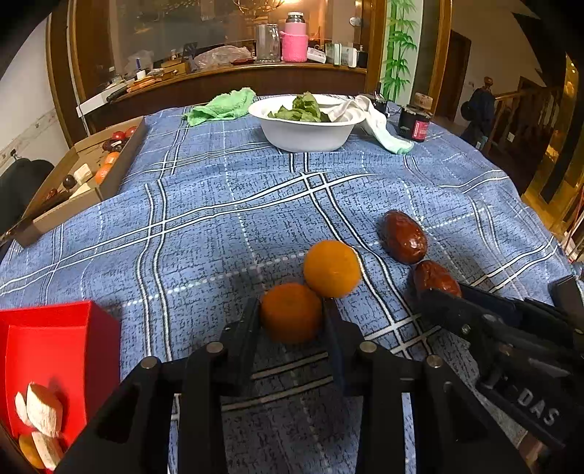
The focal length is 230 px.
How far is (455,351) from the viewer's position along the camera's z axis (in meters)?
0.110

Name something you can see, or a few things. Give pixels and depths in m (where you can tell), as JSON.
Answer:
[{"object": "red box", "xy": [55, 350]}, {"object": "white cloth", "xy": [380, 128], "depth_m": 0.283}, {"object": "green cloth", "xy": [219, 108], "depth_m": 0.358}, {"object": "dark jar", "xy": [414, 122], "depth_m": 0.308}, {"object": "blue checked tablecloth", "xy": [219, 226], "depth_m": 0.177}]

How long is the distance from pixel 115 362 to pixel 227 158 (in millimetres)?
250

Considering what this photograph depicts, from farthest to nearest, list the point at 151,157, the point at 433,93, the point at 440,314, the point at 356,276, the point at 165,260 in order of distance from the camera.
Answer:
1. the point at 433,93
2. the point at 151,157
3. the point at 165,260
4. the point at 356,276
5. the point at 440,314

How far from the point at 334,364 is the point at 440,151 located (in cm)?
39.4

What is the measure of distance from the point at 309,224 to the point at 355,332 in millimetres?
109

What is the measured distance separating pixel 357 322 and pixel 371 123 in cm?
27.1

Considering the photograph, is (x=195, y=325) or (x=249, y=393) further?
(x=195, y=325)

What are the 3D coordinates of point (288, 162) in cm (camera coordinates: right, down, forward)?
(-0.3, -8.7, 22.4)

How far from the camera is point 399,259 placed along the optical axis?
15.3 cm

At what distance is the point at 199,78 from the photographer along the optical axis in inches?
20.76

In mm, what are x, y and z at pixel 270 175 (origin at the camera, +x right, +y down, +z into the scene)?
(-21, -69, 214)

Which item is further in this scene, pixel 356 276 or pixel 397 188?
pixel 397 188

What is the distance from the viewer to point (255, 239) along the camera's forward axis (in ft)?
0.552

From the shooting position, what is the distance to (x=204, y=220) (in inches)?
7.28

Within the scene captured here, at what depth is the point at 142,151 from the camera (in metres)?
0.300

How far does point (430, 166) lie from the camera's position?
0.266 metres

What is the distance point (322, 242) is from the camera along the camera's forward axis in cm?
13.5
